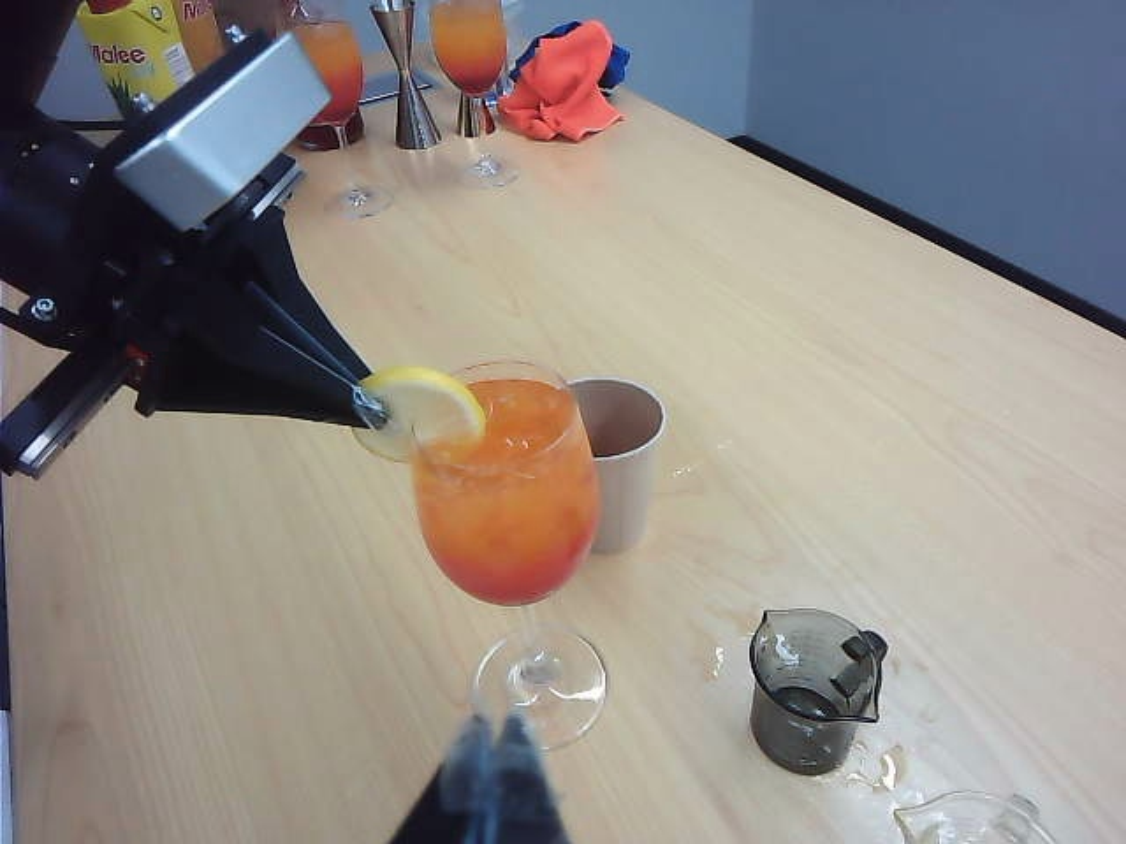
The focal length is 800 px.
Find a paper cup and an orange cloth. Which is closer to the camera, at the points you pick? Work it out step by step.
Paper cup: at (623, 414), depth ≈ 49.9 cm
Orange cloth: at (556, 97), depth ≈ 101.9 cm
Depths: 49.9 < 101.9
Closer to the camera: paper cup
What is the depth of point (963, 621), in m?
0.456
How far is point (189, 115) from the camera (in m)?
0.202
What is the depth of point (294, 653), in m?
0.466
